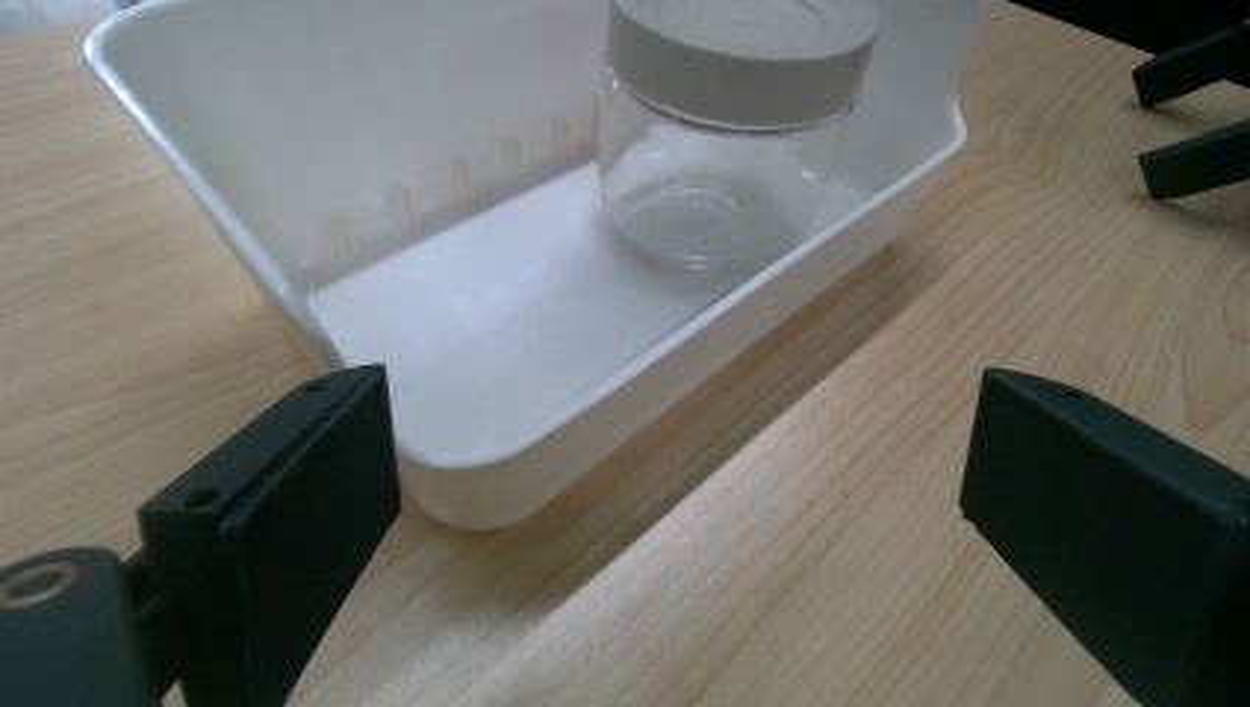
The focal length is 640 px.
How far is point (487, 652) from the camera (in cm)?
15.4
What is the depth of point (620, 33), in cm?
17.7
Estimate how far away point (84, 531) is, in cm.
16.7
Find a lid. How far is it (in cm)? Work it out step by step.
Location: (741, 63)
Edge pixels: (608, 63), (865, 63)
Apparent span = 865 - 608 = 257 px
Actual span ~ 7.1 cm
Depth = focal length * actual span / apparent span = 640 * 7.1 / 257 = 17.7 cm
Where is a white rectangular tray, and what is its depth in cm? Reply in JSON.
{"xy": [369, 128], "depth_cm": 21.2}
